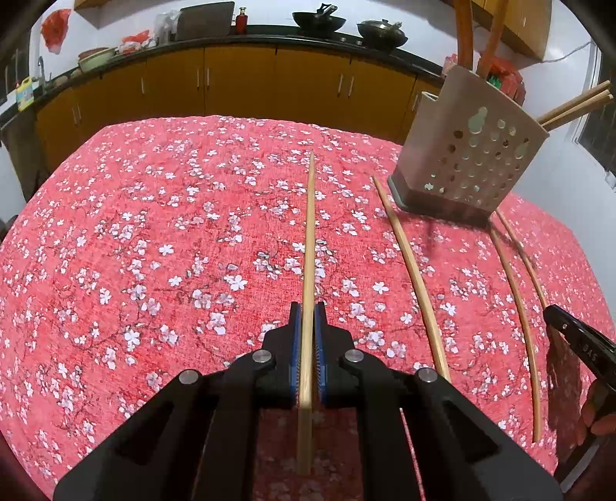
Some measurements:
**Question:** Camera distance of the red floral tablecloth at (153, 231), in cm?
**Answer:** Roughly 14.8 cm.

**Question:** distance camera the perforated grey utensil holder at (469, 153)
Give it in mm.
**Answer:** The camera is 156 mm from the perforated grey utensil holder at (469, 153).

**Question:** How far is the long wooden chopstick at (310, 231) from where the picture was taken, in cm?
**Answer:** Maybe 16.3 cm.

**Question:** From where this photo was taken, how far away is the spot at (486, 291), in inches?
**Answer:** The depth is 6.4 in.

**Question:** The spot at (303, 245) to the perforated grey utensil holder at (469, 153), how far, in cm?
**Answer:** Estimated: 16.2 cm.

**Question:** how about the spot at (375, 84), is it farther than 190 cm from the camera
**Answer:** No

